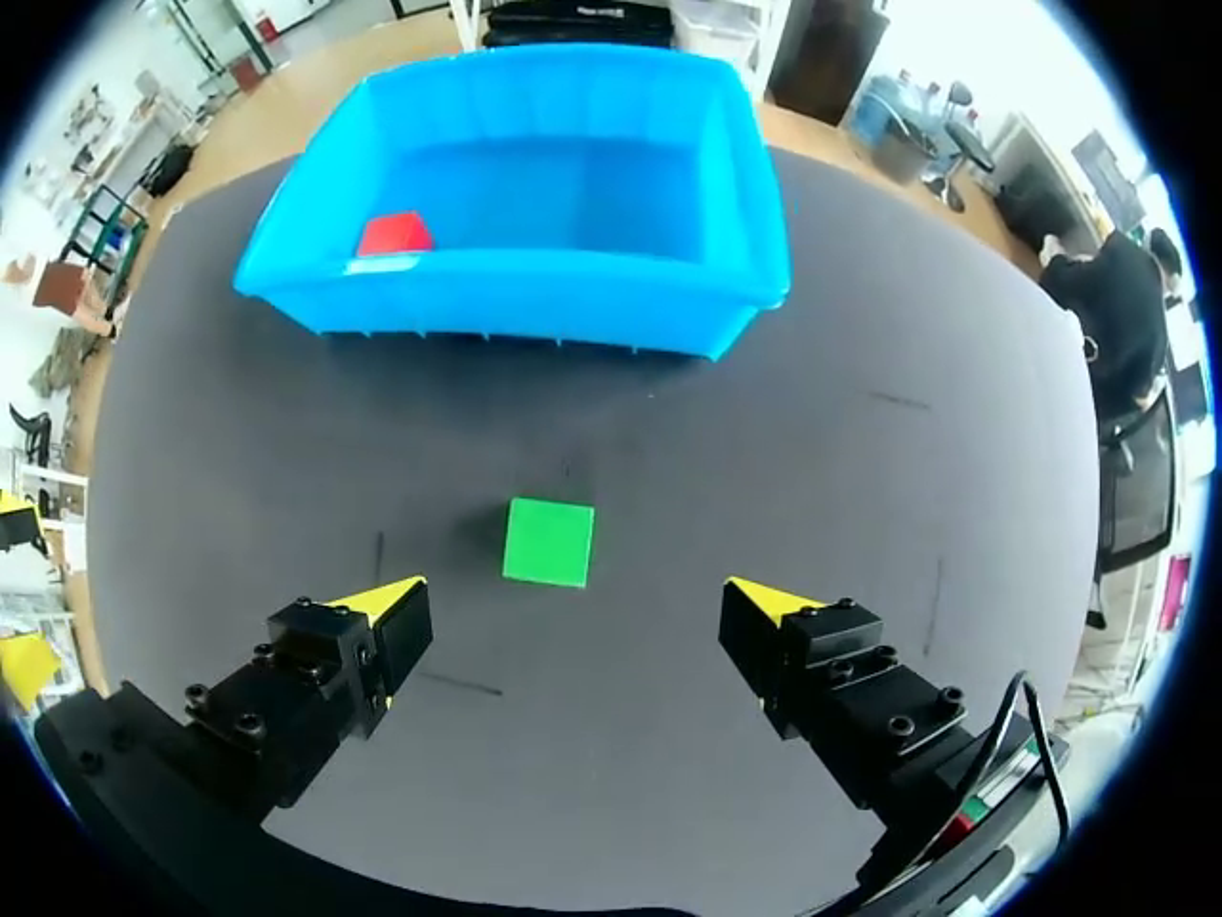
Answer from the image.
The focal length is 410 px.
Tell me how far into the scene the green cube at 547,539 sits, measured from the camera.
Approx. 0.14m.

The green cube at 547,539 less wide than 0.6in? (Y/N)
N.

